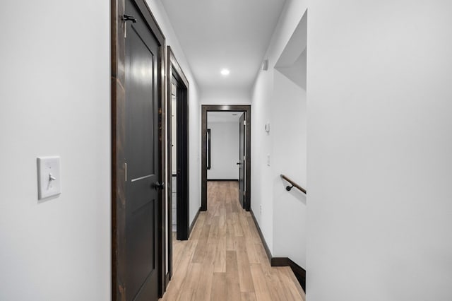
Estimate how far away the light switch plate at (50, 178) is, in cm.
75.6
